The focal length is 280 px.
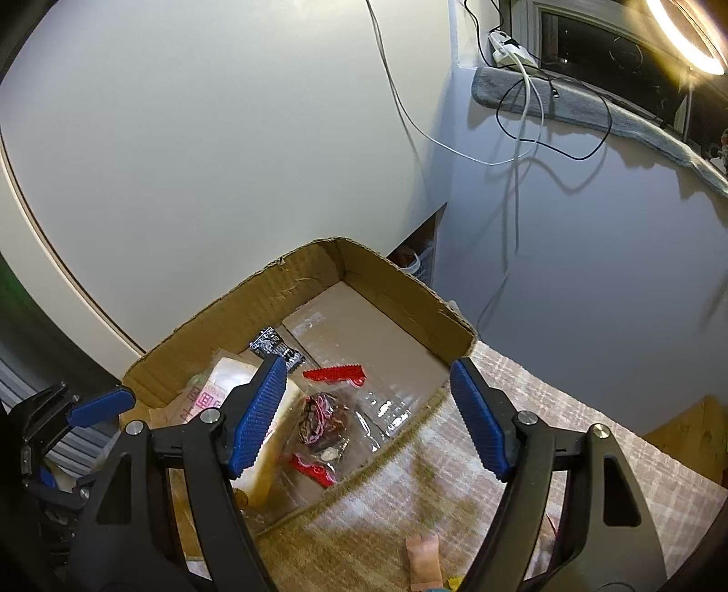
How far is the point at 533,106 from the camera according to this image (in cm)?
34.4

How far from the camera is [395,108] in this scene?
0.347 meters

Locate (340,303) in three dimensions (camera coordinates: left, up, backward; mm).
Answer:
(25, -16, -276)

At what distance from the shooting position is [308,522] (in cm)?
14.7

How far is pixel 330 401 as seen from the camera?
0.169m

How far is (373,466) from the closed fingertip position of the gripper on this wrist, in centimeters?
10.7

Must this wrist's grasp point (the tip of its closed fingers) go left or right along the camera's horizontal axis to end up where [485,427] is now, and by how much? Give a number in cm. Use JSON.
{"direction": "right", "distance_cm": 3.6}

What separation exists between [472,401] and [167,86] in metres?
0.279

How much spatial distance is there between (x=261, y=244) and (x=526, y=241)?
20.74 inches

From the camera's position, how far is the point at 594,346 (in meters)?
0.516

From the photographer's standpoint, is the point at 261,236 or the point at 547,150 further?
the point at 547,150

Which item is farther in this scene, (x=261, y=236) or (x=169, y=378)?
(x=261, y=236)

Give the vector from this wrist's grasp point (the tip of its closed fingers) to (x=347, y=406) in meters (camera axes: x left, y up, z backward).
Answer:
(0.013, -0.044, -0.049)

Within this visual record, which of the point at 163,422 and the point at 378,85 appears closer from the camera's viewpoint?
the point at 163,422

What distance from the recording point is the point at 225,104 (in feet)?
0.601

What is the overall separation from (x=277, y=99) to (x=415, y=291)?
0.223m

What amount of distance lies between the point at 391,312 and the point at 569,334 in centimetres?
58.5

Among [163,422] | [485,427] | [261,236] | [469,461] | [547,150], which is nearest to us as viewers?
[485,427]

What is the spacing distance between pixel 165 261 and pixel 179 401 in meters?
0.135

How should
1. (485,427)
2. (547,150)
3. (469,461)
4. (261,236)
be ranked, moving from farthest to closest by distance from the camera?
(547,150) → (261,236) → (469,461) → (485,427)

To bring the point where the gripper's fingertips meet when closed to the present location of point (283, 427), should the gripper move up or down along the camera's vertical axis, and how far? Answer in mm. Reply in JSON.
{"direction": "down", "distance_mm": 61}

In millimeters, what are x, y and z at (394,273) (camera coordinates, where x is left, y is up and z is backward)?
(-23, 12, -222)

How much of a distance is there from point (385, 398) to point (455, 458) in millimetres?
74

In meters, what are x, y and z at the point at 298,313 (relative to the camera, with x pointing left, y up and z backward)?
(0.066, -0.026, -0.270)

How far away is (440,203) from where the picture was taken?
0.599 metres

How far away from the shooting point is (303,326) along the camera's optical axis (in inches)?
10.24

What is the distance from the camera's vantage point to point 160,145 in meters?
0.158
